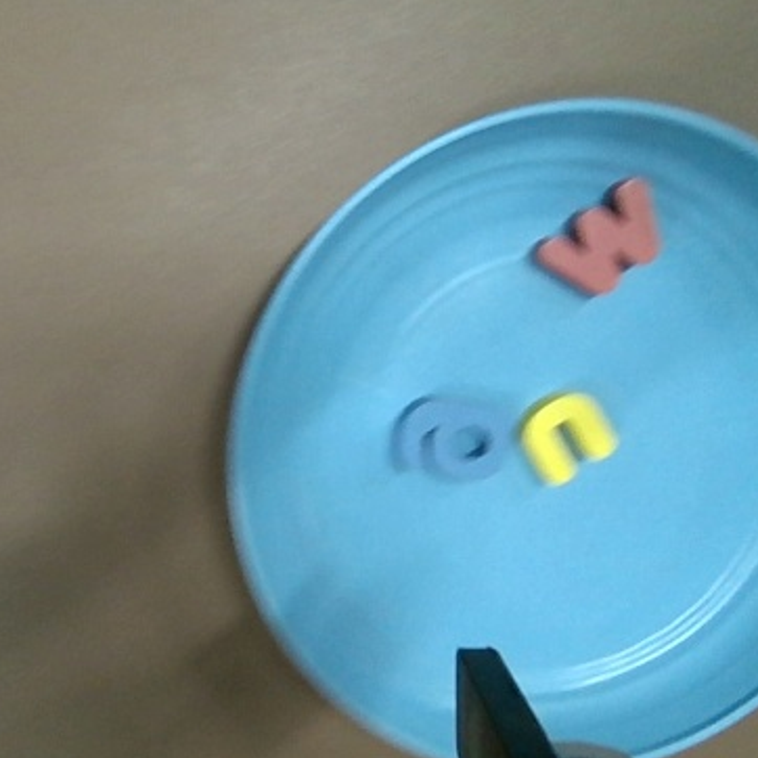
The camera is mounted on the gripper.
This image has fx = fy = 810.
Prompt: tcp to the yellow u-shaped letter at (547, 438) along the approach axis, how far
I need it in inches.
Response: That'd be 3.3 inches.

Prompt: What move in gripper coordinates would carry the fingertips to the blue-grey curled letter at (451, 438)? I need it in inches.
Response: The gripper should go 2.6 inches right, 1.1 inches up and 3.3 inches forward.

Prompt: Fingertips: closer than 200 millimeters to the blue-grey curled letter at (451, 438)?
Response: Yep.

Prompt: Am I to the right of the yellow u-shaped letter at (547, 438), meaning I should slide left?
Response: Nope.

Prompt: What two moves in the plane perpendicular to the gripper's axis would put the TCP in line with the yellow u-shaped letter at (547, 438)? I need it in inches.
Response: To line the gripper up with the yellow u-shaped letter at (547, 438) in its own frame, it should move 3.7 inches right and 1.1 inches up.

